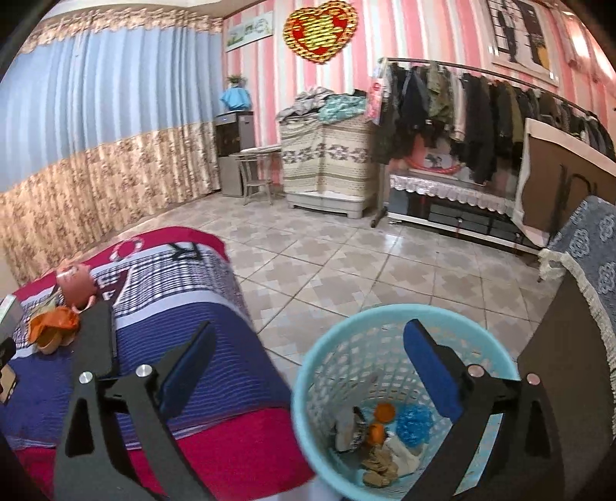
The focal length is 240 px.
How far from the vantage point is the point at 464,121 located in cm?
112.6

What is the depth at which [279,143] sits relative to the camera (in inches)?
96.92

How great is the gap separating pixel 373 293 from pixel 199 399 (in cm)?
100.8

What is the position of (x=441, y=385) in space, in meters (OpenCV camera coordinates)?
(0.051, 0.051, 0.070)

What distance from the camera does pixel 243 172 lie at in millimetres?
2492

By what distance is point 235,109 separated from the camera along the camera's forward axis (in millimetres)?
2287

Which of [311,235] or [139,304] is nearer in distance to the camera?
[139,304]

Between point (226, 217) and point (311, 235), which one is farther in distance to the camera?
point (226, 217)

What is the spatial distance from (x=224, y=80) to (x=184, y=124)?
0.855 m

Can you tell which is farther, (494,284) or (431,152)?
(431,152)

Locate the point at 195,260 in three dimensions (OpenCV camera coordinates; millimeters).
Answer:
(-202, 13, 386)

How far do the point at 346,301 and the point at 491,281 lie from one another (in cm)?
91.6

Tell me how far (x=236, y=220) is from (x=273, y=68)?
1.788 metres

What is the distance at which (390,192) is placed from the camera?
5.748 feet

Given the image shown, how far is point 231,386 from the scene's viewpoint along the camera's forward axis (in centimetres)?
19.4

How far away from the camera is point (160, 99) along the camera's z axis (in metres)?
1.790

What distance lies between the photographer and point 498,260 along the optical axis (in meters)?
1.293
